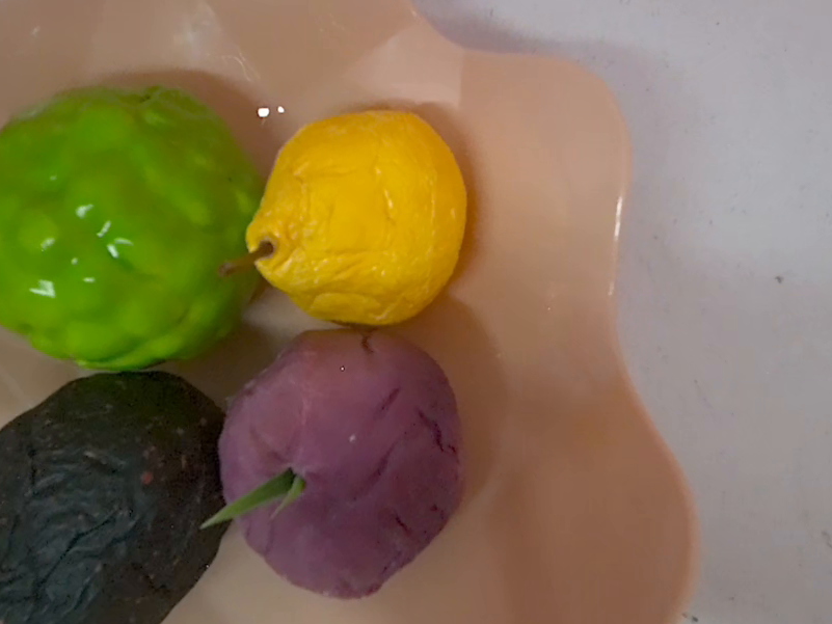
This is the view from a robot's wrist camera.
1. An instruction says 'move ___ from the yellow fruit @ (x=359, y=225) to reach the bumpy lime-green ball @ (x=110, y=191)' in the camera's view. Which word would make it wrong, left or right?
right
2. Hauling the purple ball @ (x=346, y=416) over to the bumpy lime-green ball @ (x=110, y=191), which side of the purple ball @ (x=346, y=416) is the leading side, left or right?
left
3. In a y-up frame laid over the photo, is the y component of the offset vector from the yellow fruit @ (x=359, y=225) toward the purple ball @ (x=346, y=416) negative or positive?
negative
